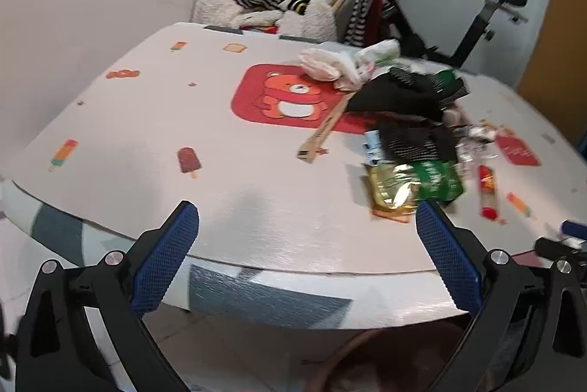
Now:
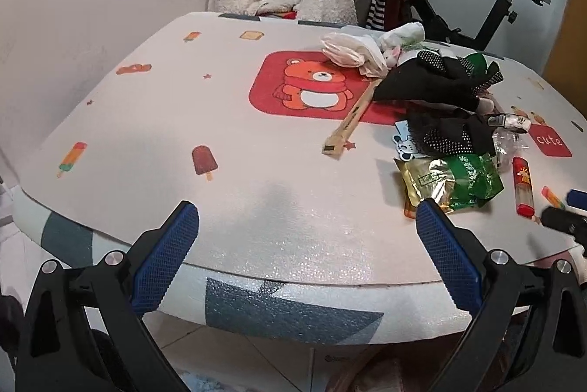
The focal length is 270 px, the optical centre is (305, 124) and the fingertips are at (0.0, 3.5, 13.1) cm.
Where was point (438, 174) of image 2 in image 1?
[402, 178]
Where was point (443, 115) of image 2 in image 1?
[411, 125]
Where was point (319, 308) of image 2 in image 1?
[293, 293]
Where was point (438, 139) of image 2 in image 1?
[404, 147]
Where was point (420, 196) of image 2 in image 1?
[385, 197]
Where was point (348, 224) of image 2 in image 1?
[319, 220]
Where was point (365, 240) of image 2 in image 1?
[334, 234]
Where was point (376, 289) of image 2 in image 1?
[345, 278]
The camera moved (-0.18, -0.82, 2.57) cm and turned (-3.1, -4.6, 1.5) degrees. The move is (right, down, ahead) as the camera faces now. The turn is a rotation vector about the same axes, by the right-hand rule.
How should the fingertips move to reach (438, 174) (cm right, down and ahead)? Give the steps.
Match in image 1: (402, 178)
Lens distortion: too large to triangulate
Depth ≈ 21.0 cm
Right of the camera ≈ 11.5 cm
Down from the camera ≈ 4.4 cm
Offset = (right, down, depth) - fingertips = (11.5, 4.4, 21.0) - (0.0, 3.5, 13.1) = (11.5, 0.9, 7.9) cm
Between the fingers? no
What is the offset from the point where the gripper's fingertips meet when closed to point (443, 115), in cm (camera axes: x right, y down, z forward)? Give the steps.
Match in image 1: (411, 125)
Lens distortion: too large to triangulate
Depth ≈ 28.7 cm
Right of the camera ≈ 16.3 cm
Down from the camera ≈ -1.0 cm
Offset = (right, down, depth) - fingertips = (16.3, -1.0, 28.7) - (0.0, 3.5, 13.1) = (16.3, -4.5, 15.6) cm
Between the fingers? no
